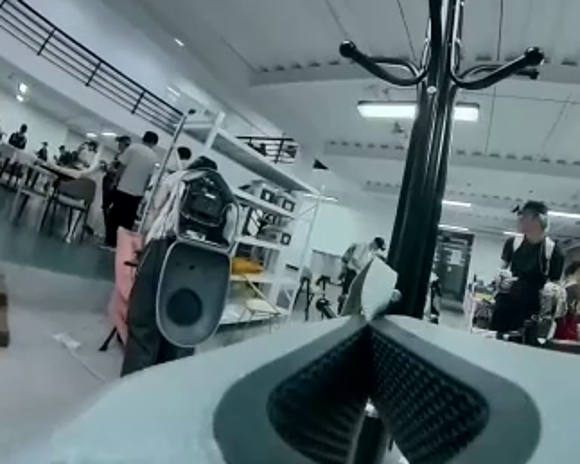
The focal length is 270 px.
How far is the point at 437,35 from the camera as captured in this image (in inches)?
9.61

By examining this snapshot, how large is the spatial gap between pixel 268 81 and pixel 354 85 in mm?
1004

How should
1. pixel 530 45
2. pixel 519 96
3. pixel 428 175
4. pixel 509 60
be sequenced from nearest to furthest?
1. pixel 428 175
2. pixel 530 45
3. pixel 509 60
4. pixel 519 96

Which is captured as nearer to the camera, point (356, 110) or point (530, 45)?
point (530, 45)

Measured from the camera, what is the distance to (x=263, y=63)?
9.132 feet

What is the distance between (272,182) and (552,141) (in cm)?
366.9

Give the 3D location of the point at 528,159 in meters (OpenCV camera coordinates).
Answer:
(3.229, -0.921, 2.676)

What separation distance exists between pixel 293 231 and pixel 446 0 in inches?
140.35

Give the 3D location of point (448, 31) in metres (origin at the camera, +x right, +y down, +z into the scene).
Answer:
(0.202, -0.274, 0.262)

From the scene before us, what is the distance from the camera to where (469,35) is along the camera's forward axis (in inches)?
54.76

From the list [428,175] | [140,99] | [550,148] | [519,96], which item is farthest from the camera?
[140,99]

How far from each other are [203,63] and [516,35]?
3.047 metres

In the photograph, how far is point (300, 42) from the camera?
7.308 feet

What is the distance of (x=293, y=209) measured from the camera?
3755 mm

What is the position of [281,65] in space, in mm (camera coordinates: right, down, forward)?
(-180, -1817, 2711)

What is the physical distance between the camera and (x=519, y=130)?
2203mm

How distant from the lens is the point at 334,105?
10.049 feet

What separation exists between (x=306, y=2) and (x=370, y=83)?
93.4 centimetres

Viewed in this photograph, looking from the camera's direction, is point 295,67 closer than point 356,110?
Yes

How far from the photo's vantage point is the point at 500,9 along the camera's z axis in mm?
1062

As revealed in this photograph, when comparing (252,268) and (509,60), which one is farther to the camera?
(252,268)

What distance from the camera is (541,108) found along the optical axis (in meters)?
1.725

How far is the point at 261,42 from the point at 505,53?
7.581ft
